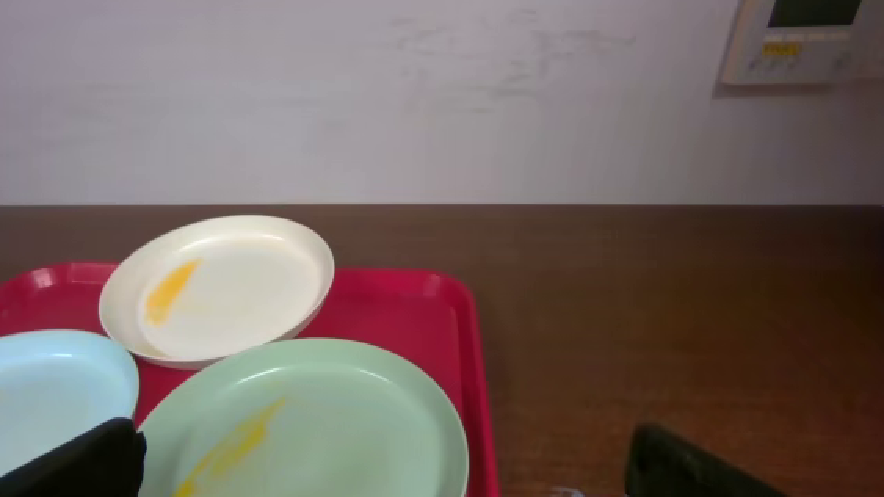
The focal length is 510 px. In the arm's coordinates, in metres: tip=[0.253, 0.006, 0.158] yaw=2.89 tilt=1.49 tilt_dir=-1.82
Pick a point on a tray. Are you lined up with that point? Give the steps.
Tray: at (402, 309)
Going straight down, the gripper lands: below the image
Gap right in the image ≈ 0.010 m
Gap up in the image ≈ 0.287 m
Image right, in the arm's axes = (cos(yaw), sin(yaw)) = (cos(2.89), sin(2.89)) = (-0.969, 0.249)
Image up, in the arm's axes = (-sin(yaw), cos(yaw)) = (-0.249, -0.969)
Move = gap right · image right + gap up · image up = 0.010 · (-0.969, 0.249) + 0.287 · (-0.249, -0.969) = (-0.081, -0.276) m
Goal = tip + move = (0.253, 0.006) + (-0.081, -0.276) = (0.172, -0.270) m
Length of the move = √((-0.081)² + (-0.276)²) = 0.288 m
Lined up (within 0.02 m)? 0.288 ≥ 0.02, so no
